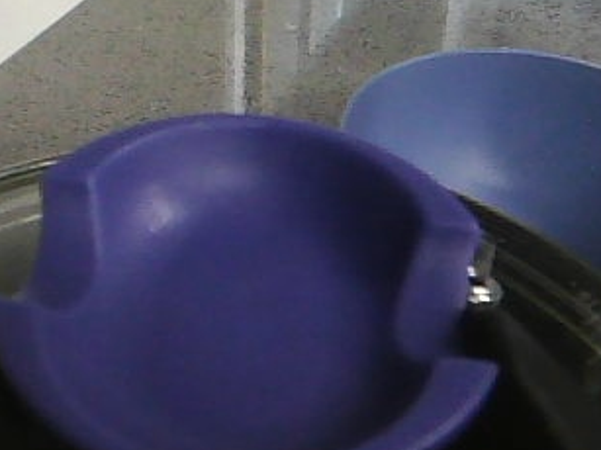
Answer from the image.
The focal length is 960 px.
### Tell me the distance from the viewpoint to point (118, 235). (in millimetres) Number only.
123

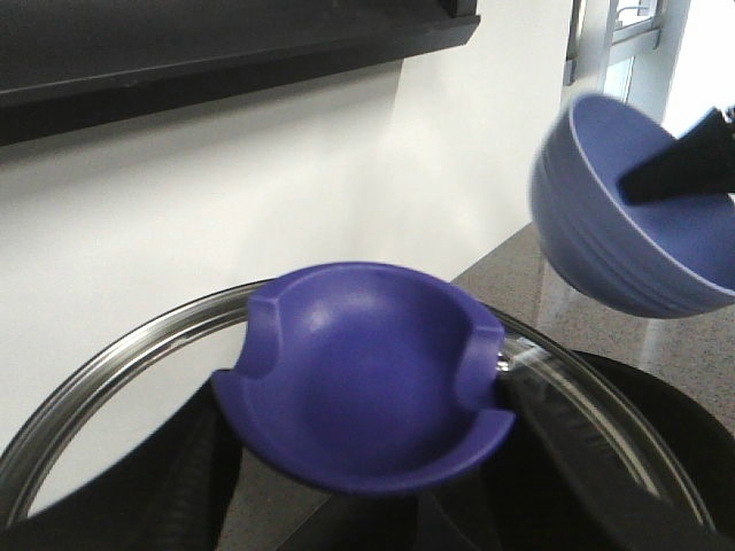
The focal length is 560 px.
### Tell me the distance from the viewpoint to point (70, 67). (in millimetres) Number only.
243

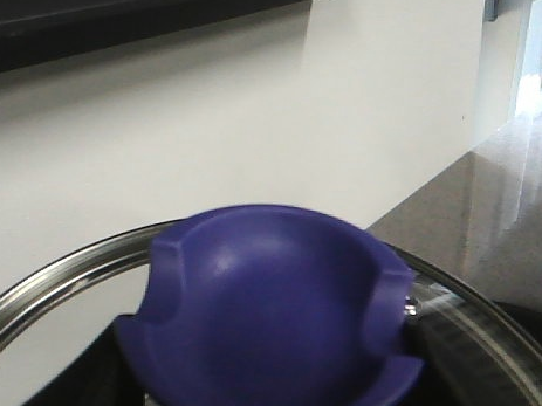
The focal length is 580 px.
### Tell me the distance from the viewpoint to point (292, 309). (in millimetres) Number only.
121

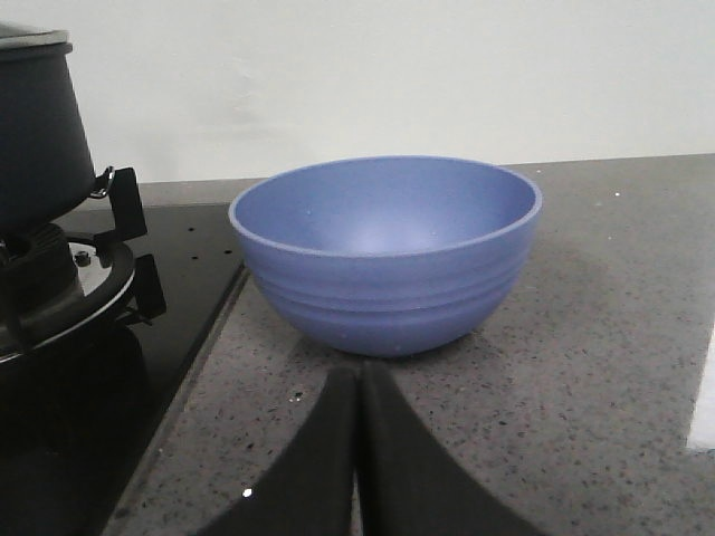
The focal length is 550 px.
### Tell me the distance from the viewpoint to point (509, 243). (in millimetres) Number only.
218

